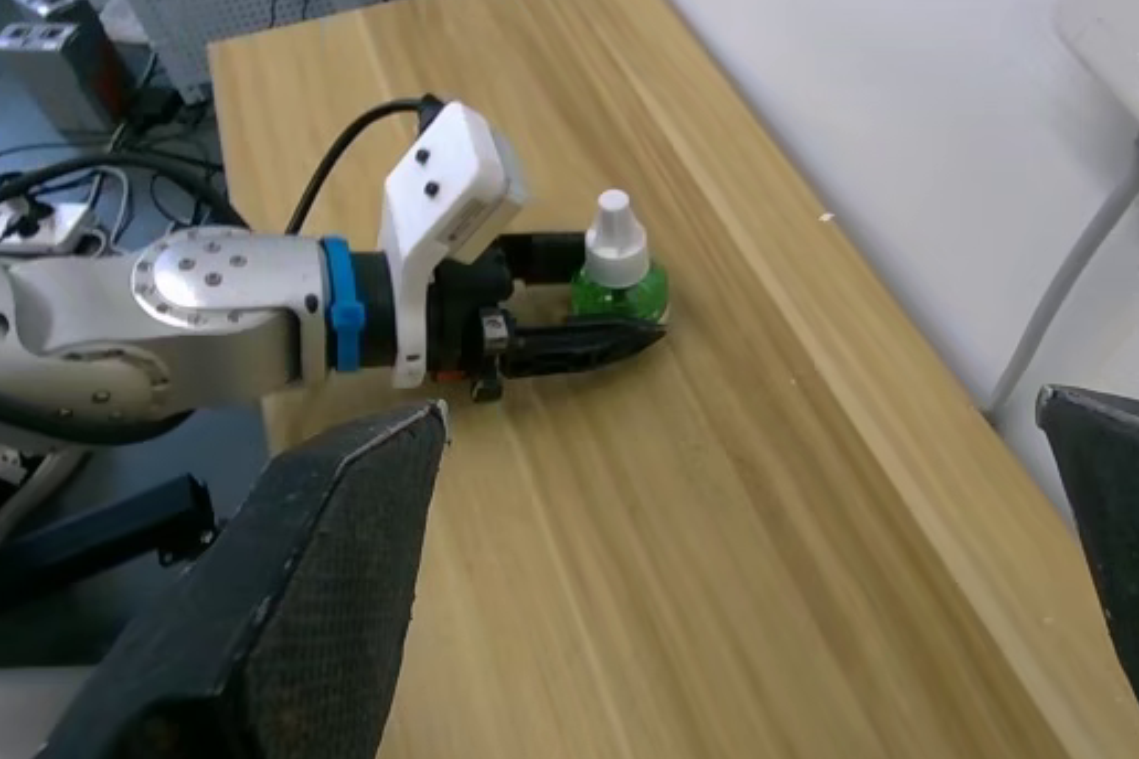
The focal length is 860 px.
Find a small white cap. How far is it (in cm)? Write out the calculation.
Location: (616, 241)
Opposite edges: (616, 190), (616, 287)
Size in pixels = 287 - 190 = 97 px
Real size ~ 4.4 cm
Distance from the camera = focal length * real size / size in pixels = 860 * 4.4 / 97 = 39.0 cm
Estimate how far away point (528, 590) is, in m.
0.33
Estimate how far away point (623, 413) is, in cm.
37.0
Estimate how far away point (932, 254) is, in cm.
38.5
